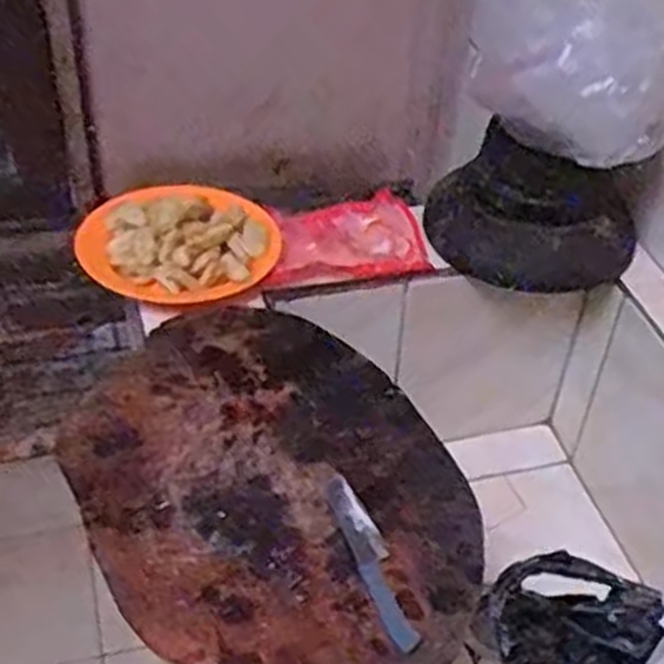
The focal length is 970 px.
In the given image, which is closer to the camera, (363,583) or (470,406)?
(363,583)

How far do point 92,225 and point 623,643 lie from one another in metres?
0.716

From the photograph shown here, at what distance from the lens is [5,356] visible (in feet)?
5.959

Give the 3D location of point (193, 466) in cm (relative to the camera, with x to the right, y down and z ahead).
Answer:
(-11.7, 11.4, 81.5)

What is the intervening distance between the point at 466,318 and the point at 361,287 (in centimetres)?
14.5

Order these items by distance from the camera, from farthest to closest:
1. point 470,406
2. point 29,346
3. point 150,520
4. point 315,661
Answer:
point 29,346 → point 470,406 → point 150,520 → point 315,661

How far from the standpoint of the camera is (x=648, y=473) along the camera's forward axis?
44.93 inches

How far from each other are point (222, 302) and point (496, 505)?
482 mm

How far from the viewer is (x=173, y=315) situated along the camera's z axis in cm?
101.4

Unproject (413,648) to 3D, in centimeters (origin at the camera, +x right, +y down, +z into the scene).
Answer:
(5.9, 23.0, 68.3)

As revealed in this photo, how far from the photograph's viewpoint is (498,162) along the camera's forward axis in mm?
1070

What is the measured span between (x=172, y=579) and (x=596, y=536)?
0.694 m

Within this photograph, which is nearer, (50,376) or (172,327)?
(172,327)

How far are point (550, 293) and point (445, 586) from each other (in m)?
0.528

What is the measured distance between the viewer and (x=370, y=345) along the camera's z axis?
116.8cm

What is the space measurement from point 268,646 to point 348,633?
0.060 metres

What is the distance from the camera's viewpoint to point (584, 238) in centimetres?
111.9

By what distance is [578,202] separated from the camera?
1.081 meters

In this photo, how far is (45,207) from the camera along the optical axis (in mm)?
1650

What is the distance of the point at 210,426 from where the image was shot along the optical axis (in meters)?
0.855

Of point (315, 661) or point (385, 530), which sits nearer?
point (315, 661)

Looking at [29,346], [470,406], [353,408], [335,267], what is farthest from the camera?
[29,346]

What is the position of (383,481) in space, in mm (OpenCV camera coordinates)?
(44, 129, 824)
